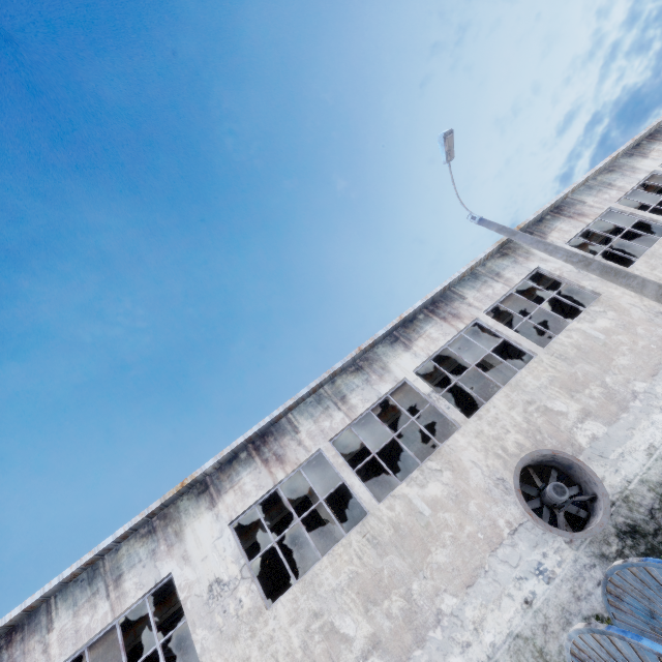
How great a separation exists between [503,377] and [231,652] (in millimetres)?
13939

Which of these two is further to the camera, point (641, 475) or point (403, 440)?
point (403, 440)

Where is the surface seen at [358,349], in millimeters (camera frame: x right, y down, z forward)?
(1104, 729, 13328)

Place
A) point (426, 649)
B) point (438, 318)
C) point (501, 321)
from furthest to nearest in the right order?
point (501, 321) → point (438, 318) → point (426, 649)

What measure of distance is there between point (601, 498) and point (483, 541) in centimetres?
324

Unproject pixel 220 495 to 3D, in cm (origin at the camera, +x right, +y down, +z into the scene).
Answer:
(-372, 558, 1119)

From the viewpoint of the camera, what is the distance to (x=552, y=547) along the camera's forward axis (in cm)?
866

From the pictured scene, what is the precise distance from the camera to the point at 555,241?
15484mm

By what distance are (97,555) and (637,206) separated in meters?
31.5

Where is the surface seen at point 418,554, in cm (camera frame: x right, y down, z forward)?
(241, 617, 912)

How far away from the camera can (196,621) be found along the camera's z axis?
9180mm

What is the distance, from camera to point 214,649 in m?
8.73

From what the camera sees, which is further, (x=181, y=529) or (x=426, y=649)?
(x=181, y=529)

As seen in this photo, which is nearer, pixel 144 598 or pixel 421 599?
pixel 421 599

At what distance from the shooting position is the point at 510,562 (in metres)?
8.65

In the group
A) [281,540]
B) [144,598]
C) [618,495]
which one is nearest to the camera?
[618,495]

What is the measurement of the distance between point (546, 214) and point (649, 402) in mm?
10409

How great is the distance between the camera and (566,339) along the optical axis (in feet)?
40.3

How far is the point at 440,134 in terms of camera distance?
9.83 metres

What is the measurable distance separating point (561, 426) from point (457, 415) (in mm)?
3064

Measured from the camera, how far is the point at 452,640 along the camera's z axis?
7.96m

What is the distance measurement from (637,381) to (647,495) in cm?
372

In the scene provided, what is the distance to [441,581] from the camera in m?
8.67
